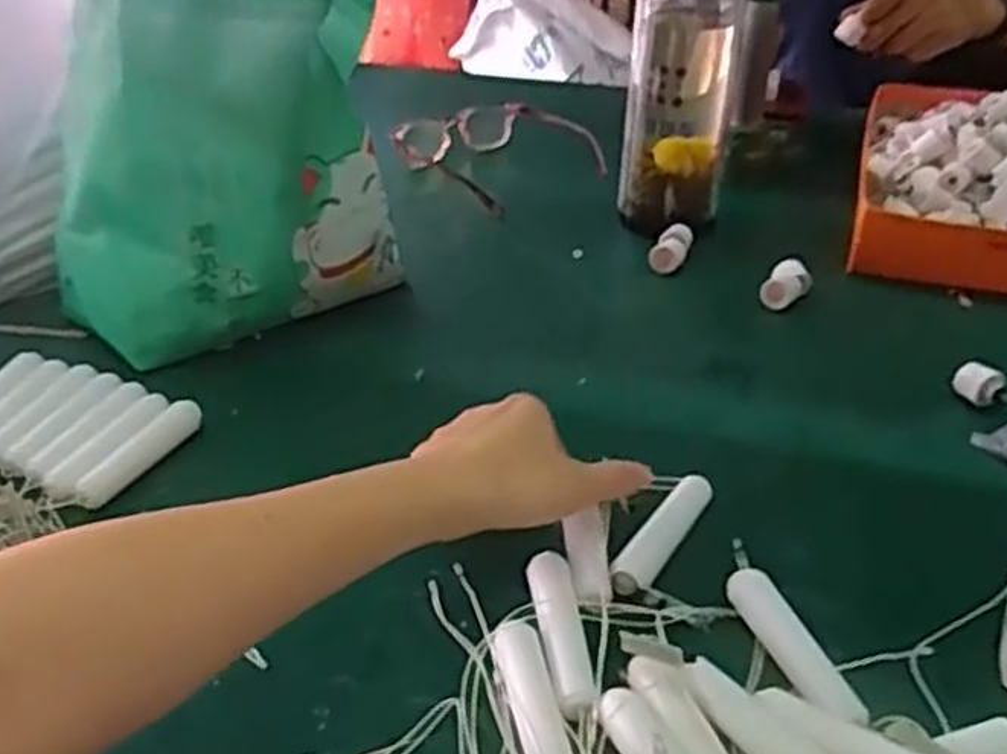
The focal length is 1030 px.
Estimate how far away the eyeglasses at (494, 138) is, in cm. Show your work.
Edge pixels: (413, 172), (590, 129)
Real size ≈ 16.0 cm
Size in the image = √((590 − 413)² + (172 − 129)²) = 182 px
Depth = focal length × real size / size in the image = 1030 × 16.0 / 182 = 90.5 cm
